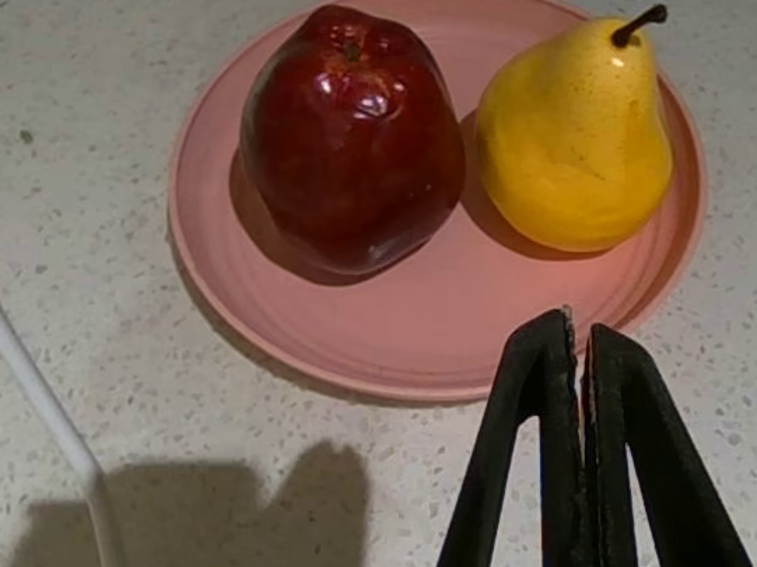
<question>If the pear tows the apple behind it, which way is the pair heading in the image, right or left?</question>
<answer>right</answer>
<question>If the camera were centred on the pear and should pan to centre the apple, which pan direction would be an error, left or right?</question>
<answer>right</answer>
